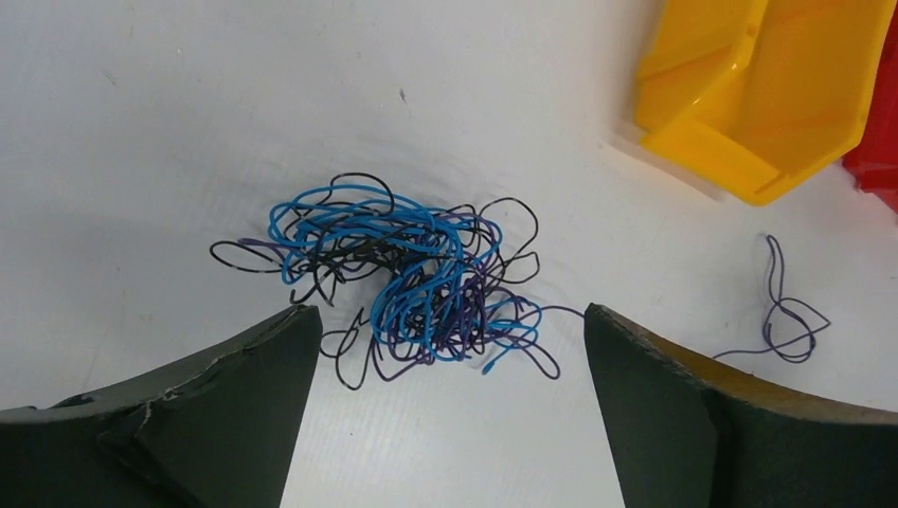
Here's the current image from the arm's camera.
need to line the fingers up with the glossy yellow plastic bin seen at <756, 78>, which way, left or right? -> right
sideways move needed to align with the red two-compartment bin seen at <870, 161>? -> 0.342 m to the right
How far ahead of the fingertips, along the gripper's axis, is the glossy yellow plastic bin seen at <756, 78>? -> 0.243 m
